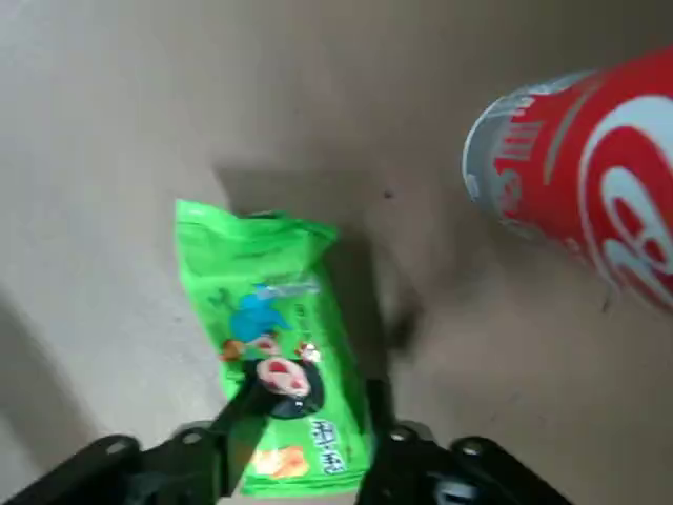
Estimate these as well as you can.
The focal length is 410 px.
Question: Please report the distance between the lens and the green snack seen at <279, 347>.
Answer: 5 inches

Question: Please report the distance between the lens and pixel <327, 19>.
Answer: 6 inches

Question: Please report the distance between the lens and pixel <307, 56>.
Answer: 6 inches

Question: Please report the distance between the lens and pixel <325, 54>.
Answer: 6 inches

